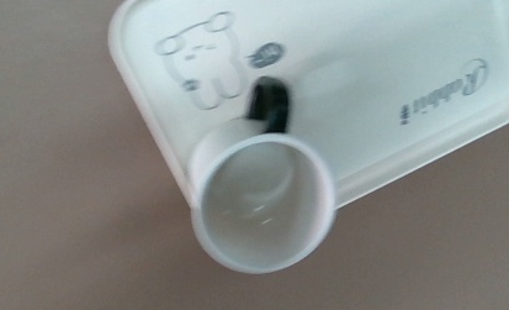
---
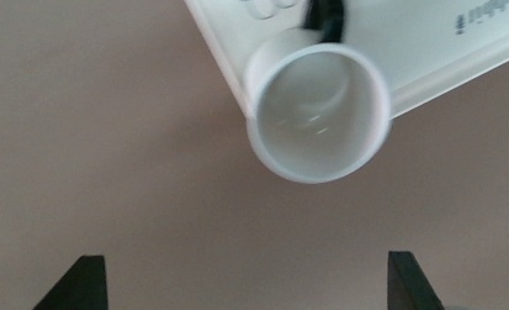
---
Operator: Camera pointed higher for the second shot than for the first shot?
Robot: no
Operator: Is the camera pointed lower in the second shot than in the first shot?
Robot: yes
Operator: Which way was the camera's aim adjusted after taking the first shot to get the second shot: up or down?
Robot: down
